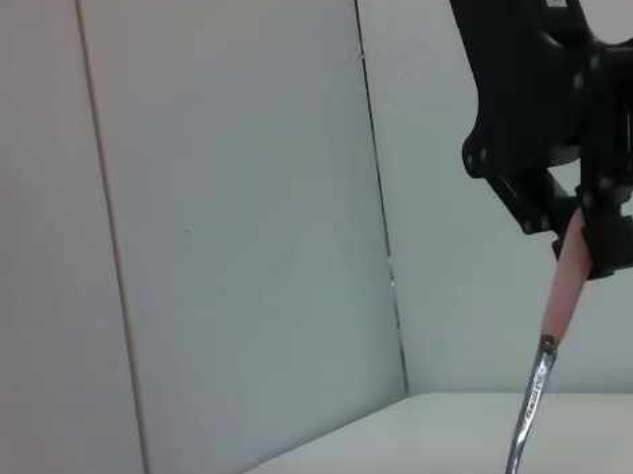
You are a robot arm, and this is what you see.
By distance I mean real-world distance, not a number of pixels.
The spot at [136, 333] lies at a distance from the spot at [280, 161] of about 24.0cm.
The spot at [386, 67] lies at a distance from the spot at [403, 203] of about 15.1cm.
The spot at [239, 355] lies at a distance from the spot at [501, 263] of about 29.9cm.
